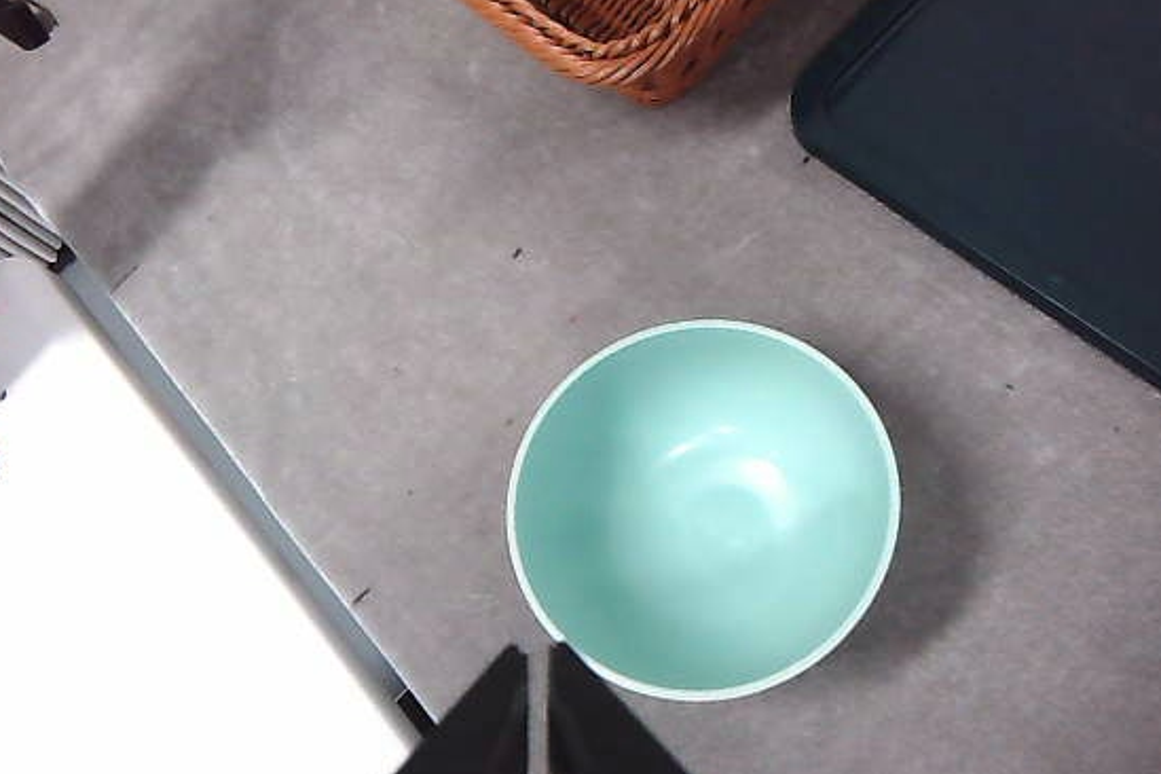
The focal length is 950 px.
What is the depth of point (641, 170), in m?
0.398
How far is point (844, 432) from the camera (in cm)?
31.0
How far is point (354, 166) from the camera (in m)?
0.452
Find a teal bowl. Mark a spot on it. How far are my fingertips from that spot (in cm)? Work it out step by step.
Where the fingertips would meet: pixel (540, 676), depth ≈ 12.3 cm
Teal bowl: pixel (701, 506), depth ≈ 34.5 cm
Ahead = object depth − fingertip depth = 34.5 − 12.3 = 22.2 cm
Right of the fingertips ≈ 6.0 cm
Down from the fingertips ≈ -0.8 cm
Straight-line distance = √(ahead² + right² + down²) = √(22.2² + 6.0² + (-0.8)²) = 23.0 cm
